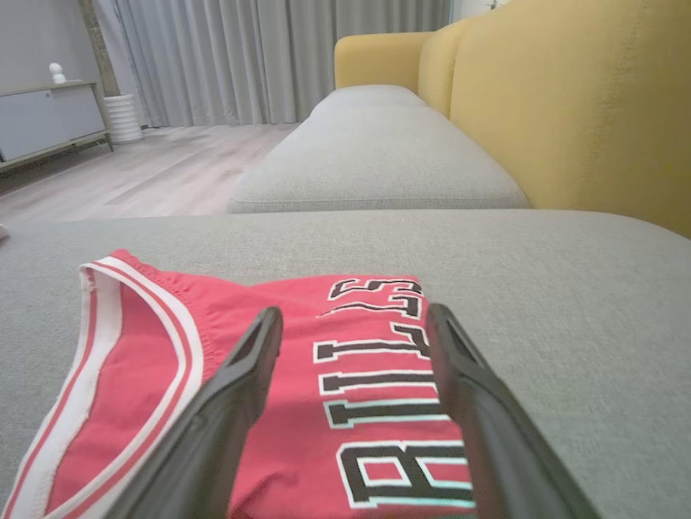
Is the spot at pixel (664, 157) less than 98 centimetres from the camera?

Yes.

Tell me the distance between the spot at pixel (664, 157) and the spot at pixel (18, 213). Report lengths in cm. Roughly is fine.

231

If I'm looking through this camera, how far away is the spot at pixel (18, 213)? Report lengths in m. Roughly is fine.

1.66

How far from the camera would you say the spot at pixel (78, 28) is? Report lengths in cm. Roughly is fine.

285

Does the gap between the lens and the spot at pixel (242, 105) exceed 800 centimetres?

No.

